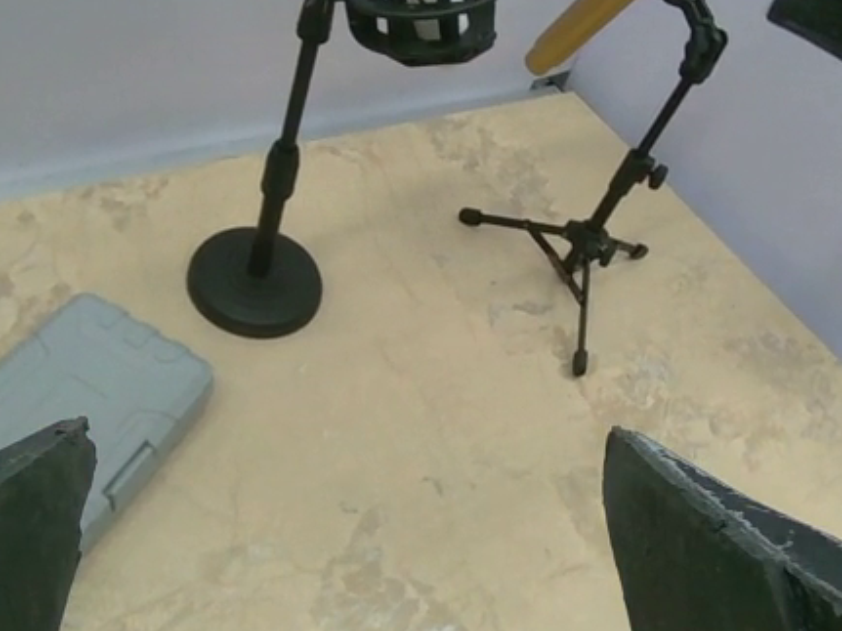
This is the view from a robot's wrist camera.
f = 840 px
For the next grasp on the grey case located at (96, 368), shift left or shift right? It's left for the grey case located at (96, 368).
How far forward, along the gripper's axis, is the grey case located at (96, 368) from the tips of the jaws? I'd say 25.4 cm.
